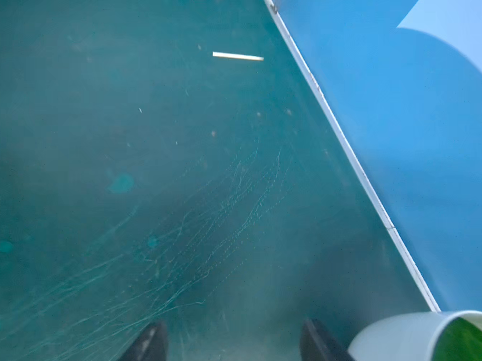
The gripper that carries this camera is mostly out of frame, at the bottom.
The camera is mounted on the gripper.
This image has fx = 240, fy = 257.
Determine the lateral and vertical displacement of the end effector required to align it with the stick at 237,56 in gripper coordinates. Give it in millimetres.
In the gripper's frame, pointing the fingers straight at the stick at 237,56 calls for a shift of 7 millimetres to the right and 107 millimetres up.
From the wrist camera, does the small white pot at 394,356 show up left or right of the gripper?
Relative to the end effector, the small white pot at 394,356 falls on the right.
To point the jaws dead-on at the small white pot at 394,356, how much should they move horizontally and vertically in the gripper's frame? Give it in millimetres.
Aligning the claw with the small white pot at 394,356 in the gripper's own frame takes 99 millimetres to the right and 54 millimetres down.
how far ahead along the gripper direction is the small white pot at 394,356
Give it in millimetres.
Depth-wise, along the approach, the small white pot at 394,356 lies in front of the fingers by 30 millimetres.
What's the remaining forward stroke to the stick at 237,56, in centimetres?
Moving straight along its axis, the tool tip reaches the level of the stick at 237,56 after 27.4 centimetres.
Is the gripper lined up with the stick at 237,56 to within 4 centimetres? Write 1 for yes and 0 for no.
0
